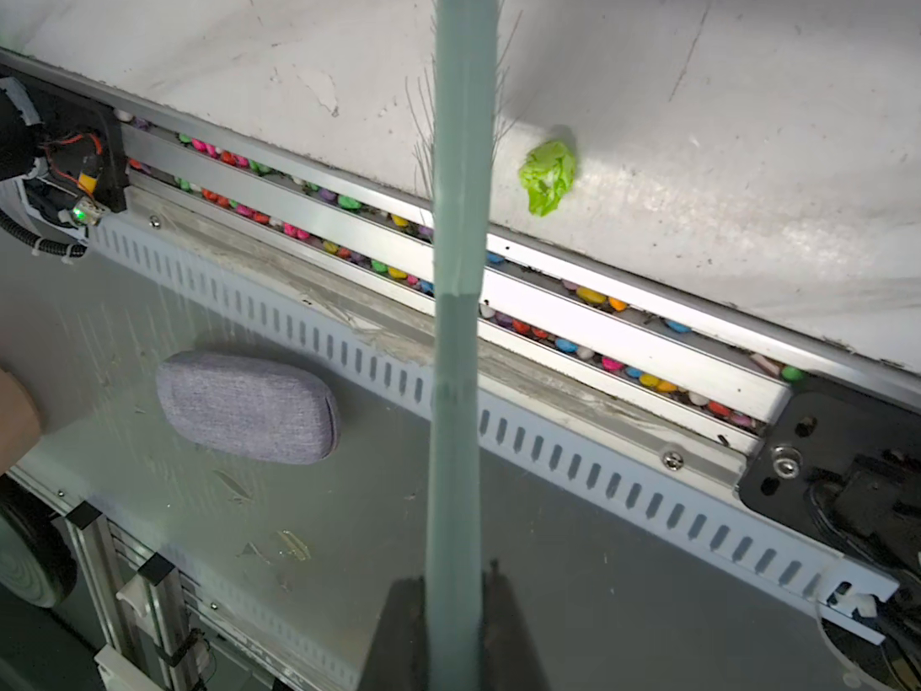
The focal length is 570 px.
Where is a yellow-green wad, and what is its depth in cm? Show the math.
Pixel: (550, 174)
Edge pixels: (541, 142), (560, 202)
Size in pixels = √((560 − 541)² + (202 − 142)²) = 63 px
Real size ≈ 2.5 cm
Distance from the camera = focal length × real size / size in pixels = 570 × 2.5 / 63 = 22.6 cm
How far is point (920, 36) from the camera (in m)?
0.18
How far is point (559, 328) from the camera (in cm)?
28.3
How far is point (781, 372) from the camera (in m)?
0.24
